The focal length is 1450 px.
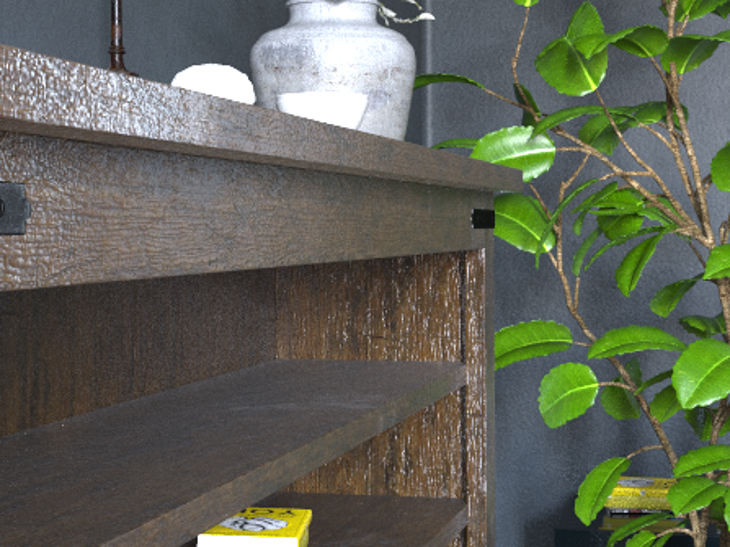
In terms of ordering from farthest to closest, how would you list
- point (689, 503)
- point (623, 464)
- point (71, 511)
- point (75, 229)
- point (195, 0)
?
point (623, 464) → point (689, 503) → point (195, 0) → point (71, 511) → point (75, 229)

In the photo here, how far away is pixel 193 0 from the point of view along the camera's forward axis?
7.46ft

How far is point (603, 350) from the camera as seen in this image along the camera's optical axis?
106 inches

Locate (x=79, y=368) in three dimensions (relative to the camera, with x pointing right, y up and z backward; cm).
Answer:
(-35, -12, -180)

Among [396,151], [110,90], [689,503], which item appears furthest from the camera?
[689,503]

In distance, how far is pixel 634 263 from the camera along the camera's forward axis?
2561 mm

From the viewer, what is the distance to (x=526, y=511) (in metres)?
3.84

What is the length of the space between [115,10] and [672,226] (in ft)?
4.17

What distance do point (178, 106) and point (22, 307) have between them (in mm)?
734

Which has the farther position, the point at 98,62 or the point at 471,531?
the point at 471,531

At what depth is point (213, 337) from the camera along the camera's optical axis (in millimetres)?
2238

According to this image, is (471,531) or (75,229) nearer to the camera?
(75,229)

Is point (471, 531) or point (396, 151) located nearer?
point (396, 151)

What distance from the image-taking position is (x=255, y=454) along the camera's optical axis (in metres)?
1.46

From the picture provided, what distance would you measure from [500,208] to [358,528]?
3.29 feet

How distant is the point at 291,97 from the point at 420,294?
2.50ft

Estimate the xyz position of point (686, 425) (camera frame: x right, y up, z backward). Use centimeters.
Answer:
(83, -39, -372)

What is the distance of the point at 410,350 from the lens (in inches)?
97.3

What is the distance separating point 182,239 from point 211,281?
112 centimetres

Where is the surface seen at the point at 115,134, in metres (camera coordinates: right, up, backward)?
(-0.15, 0.09, -0.89)

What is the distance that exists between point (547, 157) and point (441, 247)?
0.75m

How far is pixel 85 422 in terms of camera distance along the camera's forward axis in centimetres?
173

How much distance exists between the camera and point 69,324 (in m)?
1.77
